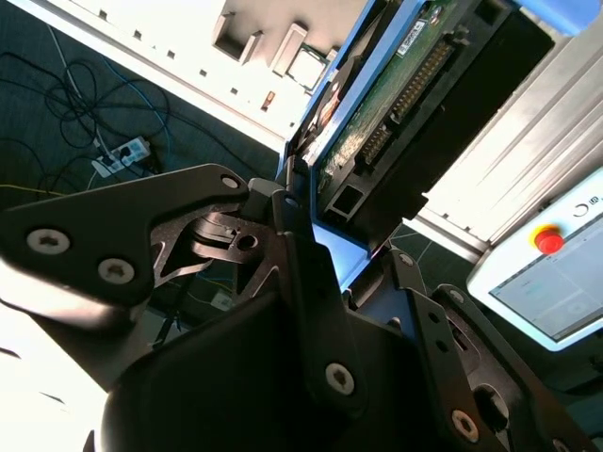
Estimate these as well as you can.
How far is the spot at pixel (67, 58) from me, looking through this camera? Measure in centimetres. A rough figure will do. It's 118 centimetres away.
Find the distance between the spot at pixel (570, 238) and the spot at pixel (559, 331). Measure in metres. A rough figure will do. Looks like 0.17 metres.
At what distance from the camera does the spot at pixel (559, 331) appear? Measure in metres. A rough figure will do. Roughly 0.55 metres.
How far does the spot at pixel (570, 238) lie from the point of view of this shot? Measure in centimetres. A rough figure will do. Its depth is about 47 centimetres.
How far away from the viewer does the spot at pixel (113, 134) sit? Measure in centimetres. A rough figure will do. 130 centimetres, roughly.
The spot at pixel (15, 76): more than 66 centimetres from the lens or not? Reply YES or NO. YES
